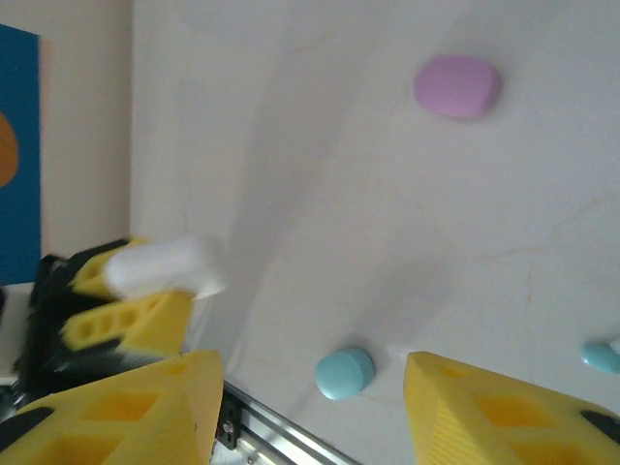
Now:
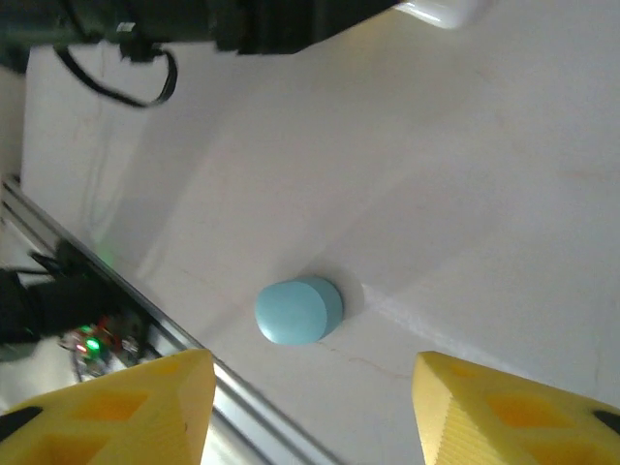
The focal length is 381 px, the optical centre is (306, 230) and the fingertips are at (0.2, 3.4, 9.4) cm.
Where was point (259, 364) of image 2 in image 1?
[325, 421]
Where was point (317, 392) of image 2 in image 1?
[368, 434]
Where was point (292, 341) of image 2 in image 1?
[342, 396]
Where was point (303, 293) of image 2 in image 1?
[345, 360]
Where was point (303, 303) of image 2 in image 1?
[346, 367]
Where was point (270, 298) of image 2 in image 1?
[324, 368]
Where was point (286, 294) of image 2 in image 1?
[334, 363]
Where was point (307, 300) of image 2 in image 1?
[348, 365]
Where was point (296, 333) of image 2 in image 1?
[345, 390]
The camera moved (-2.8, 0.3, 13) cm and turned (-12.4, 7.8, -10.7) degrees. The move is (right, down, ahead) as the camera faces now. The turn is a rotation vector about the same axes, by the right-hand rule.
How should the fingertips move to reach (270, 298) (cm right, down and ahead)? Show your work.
Match in image 1: (324, 368)
Lens distortion: small, but the parallax is too slight for a reliable depth
Depth ≈ 24.8 cm
Right of the camera = (x − centre x) × depth / focal length = (270 − 306) × 24.8 / 381 = -2.3 cm
Down from the camera = (y − centre y) × depth / focal length = (298 − 230) × 24.8 / 381 = 4.4 cm
From the fingertips = (right, down, depth) − fingertips = (-2.3, 4.4, 24.8) − (0.2, 3.4, 9.4) = (-2.5, 1.0, 15.4) cm
Would the fingertips close on that exact spot? no
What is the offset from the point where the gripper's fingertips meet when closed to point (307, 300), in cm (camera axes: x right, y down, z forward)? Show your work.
Match in image 1: (348, 365)
Lens distortion: small
With the camera's turn undone = (348, 365) rotated by (12.4, -7.8, 10.7) degrees = (278, 278)
Disparity in x = 278 − 307 = -29 px
Pixels from centre = 278 − 306 = -28 px
Depth = (focal length × move right − pixels from centre × move ahead) / disparity = (381 × (-2.8) − (-28) × 13) / (-29) = (-1066.8 − (-364)) / (-29) = -702.8 / (-29) = 24.2 cm
Right of the camera = (x − centre x) × depth / focal length = (307 − 306) × 24.2 / 381 = 0.1 cm
Down from the camera = (y − centre y) × depth / focal length = (300 − 230) × 24.2 / 381 = 4.4 cm
From the fingertips = (right, down, depth) − fingertips = (0.1, 4.4, 24.2) − (0.2, 3.4, 9.4) = (-0.1, 1.0, 14.8) cm
Would the fingertips close on that exact spot? no
